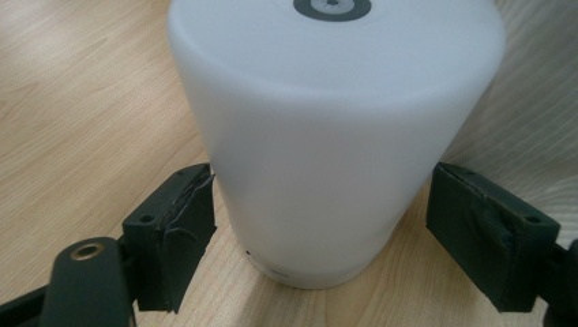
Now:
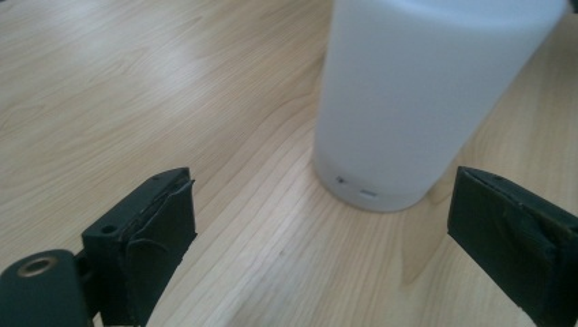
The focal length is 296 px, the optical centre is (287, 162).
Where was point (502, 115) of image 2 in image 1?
hidden
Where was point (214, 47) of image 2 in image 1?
[118, 74]
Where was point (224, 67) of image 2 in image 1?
[127, 98]
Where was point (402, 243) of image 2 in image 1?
[325, 302]
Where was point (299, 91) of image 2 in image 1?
hidden
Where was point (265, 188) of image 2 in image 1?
hidden
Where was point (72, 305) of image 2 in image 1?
on the gripper
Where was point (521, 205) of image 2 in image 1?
on the gripper
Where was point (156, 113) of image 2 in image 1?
[37, 167]
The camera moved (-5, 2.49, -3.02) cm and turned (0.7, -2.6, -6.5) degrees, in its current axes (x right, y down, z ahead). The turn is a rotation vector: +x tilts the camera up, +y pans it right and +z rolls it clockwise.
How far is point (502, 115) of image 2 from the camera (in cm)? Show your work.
Match in image 1: hidden, so can't triangulate
Depth by eye ≈ 24.1 cm
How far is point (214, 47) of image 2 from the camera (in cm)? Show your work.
Match in image 1: (118, 74)
Lens distortion: small
Corrected for the turn = (118, 74) rotated by (-0.7, 2.6, 6.5) degrees = (146, 63)
Shift in x = 146 - 214 = -68 px
Pixels from centre = 146 - 287 = -141 px
Depth = (focal length · move right - pixels from centre · move ahead) / shift = (296 · (-5) - (-141) · (-3.02)) / (-68) = (-1480 - 425.82) / (-68) = -1905.82 / (-68) = 28.0 cm
